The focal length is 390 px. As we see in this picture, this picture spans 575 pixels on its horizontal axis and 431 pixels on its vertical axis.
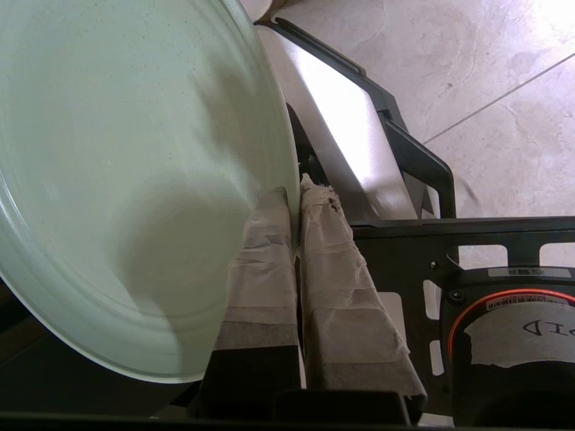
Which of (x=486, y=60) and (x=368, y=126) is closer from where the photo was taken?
(x=368, y=126)

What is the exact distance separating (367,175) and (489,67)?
303 millimetres

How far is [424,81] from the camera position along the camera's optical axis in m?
0.64

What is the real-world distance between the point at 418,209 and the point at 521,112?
264 mm

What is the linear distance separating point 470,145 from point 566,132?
0.13 meters

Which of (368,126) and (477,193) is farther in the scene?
(477,193)

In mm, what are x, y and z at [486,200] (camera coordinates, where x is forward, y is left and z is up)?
(678, -339, 26)

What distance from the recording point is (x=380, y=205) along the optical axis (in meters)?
0.48

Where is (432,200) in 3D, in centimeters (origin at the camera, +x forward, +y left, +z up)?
(51.2, -18.8, 1.9)

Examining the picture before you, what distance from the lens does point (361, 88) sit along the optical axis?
18.44 inches

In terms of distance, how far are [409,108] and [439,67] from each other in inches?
2.92

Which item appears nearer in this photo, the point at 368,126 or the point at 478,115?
the point at 368,126

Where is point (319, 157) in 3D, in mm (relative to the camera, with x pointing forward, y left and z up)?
(489, -40, 74)

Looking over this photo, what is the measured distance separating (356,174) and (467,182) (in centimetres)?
30.7

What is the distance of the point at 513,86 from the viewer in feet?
1.97

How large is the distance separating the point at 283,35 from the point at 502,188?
451 mm

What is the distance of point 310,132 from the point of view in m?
0.47

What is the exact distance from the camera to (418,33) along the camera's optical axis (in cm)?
61.6

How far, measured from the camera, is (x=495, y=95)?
2.015 ft

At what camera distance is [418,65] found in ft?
2.08

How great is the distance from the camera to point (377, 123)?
18.53 inches
